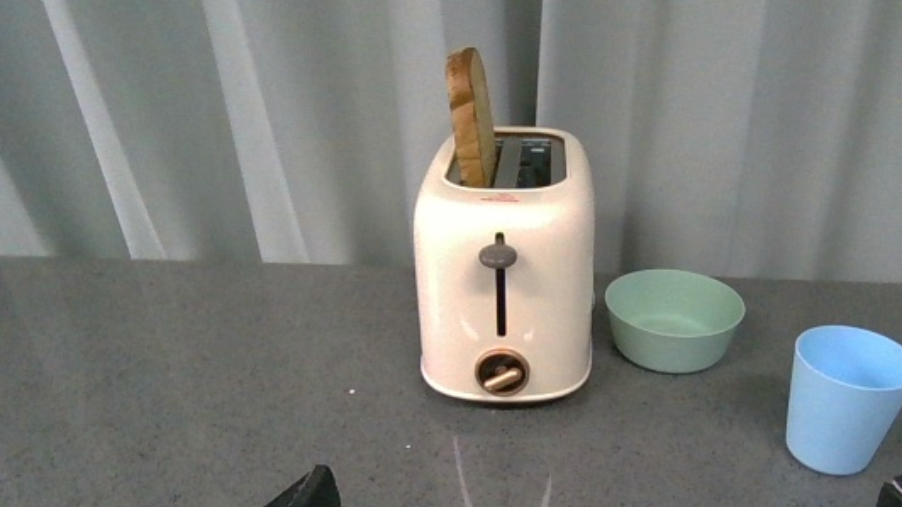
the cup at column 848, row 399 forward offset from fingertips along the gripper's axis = 27.6 cm
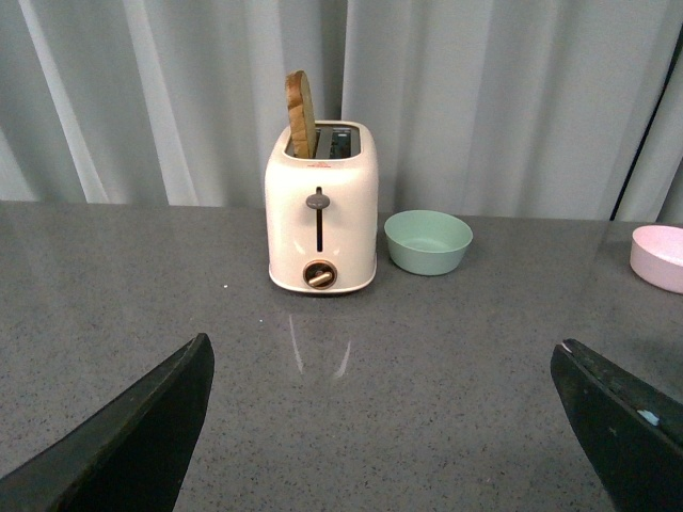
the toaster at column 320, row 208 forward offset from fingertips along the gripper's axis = 32.5 cm
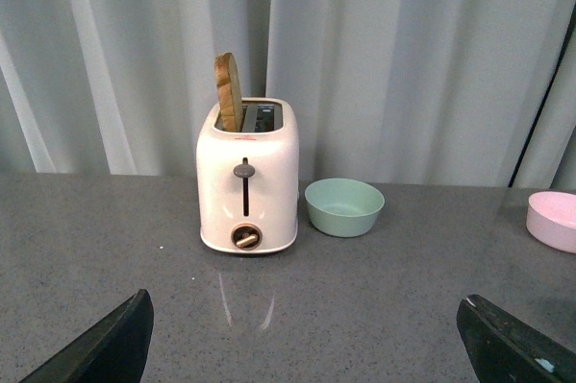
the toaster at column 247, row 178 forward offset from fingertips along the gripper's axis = 31.5 cm
